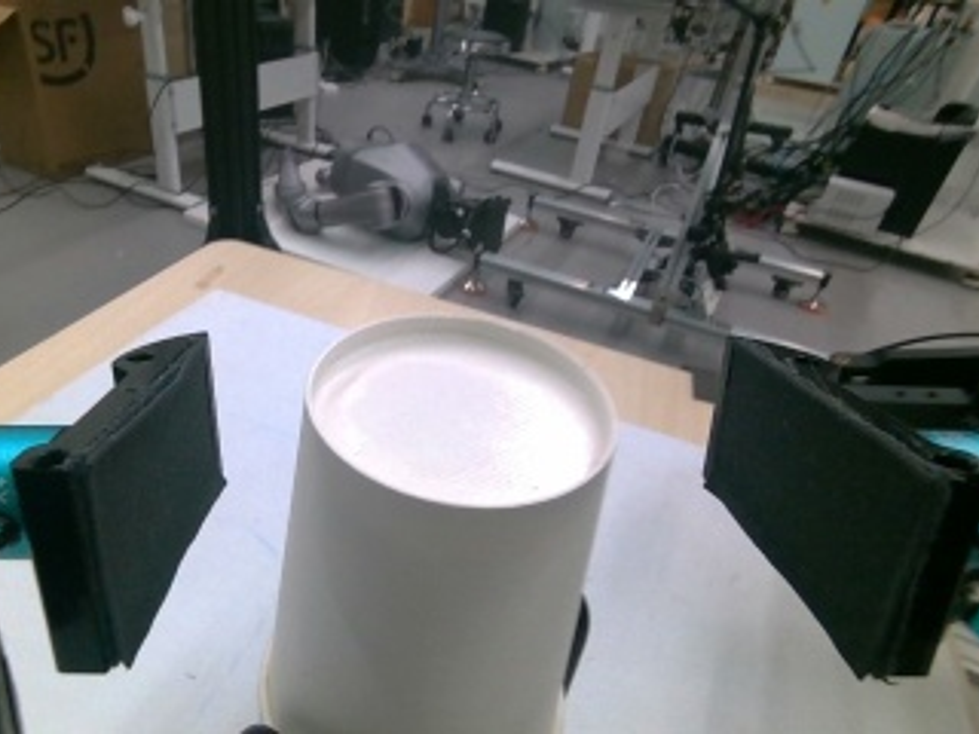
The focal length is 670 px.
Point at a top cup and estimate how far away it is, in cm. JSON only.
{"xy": [451, 506], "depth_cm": 10.0}
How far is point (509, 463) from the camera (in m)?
0.117
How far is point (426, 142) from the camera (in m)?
2.947
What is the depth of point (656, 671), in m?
0.297
